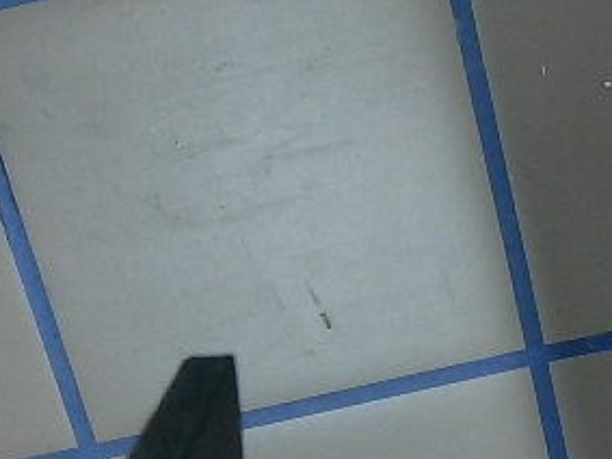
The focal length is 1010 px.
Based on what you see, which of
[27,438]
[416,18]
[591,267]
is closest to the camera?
[416,18]

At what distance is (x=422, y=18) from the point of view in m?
0.472

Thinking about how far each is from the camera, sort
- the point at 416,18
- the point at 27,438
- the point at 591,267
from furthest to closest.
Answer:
the point at 27,438
the point at 591,267
the point at 416,18

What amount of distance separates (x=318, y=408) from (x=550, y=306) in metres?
0.132

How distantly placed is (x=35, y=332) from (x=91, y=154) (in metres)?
0.099

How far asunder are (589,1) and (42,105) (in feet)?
0.875

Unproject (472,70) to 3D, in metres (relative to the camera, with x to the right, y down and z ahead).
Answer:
(0.079, -0.076, 0.477)

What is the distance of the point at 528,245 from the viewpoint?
503 mm

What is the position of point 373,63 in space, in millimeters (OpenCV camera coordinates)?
(31, -79, 482)

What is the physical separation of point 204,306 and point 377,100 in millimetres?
138

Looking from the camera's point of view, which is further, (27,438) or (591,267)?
(27,438)

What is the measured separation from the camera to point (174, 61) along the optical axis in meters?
0.493

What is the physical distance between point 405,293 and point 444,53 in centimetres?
12.5

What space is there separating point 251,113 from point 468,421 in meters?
0.196

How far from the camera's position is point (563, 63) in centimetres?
47.0

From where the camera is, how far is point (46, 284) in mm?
539

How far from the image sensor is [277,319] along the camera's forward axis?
53.1 cm

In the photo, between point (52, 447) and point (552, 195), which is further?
point (52, 447)

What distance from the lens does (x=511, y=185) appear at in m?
0.494

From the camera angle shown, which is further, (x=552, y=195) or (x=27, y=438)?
(x=27, y=438)

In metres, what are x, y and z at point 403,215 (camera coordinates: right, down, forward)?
(0.048, -0.007, 0.505)

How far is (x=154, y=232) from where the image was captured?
523mm

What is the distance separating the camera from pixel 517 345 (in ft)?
1.710
